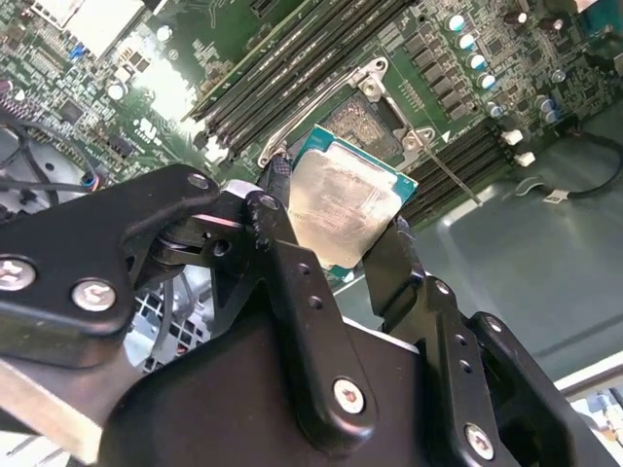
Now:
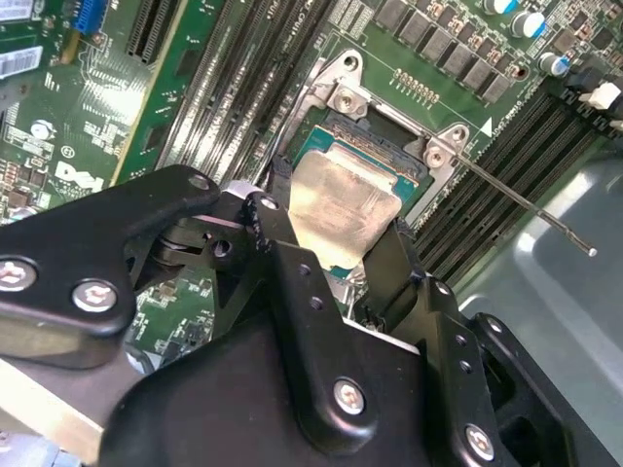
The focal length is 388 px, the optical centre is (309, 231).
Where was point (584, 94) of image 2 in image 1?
[504, 132]
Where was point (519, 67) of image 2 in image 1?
[474, 105]
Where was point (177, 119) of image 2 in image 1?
[260, 60]
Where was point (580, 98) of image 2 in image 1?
[501, 135]
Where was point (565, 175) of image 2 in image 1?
[481, 184]
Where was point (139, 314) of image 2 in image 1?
hidden
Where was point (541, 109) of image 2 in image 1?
[479, 135]
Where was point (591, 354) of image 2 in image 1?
[465, 284]
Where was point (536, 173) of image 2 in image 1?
[465, 176]
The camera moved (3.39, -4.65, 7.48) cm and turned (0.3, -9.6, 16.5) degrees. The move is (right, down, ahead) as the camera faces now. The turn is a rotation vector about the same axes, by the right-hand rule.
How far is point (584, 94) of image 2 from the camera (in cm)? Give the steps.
Same point in image 1: (504, 132)
Lens distortion: small
Corrected for the turn = (504, 132) rotated by (-0.3, 9.6, -16.5) degrees = (551, 58)
Parallax in y = 58 − 94 = -36 px
Pixels from centre = 58 − 231 = -173 px
Depth = (focal length × move down − pixels from centre × move ahead) ÷ parallax = (388 × (-4.65) − (-173) × 7.48) ÷ (-36) = (-1804.2 − (-1294.04)) ÷ (-36) = -510.16 ÷ (-36) = 14.2 cm
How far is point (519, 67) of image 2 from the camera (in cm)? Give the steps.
Same point in image 1: (474, 105)
Lens distortion: small
Corrected for the turn = (474, 105) rotated by (-0.3, 9.6, -16.5) degrees = (508, 42)
Parallax in y = 42 − 67 = -25 px
Pixels from centre = 42 − 231 = -189 px
Depth = (focal length × move down − pixels from centre × move ahead) ÷ parallax = (388 × (-4.65) − (-189) × 7.48) ÷ (-25) = (-1804.2 − (-1413.72)) ÷ (-25) = -390.48 ÷ (-25) = 15.6 cm
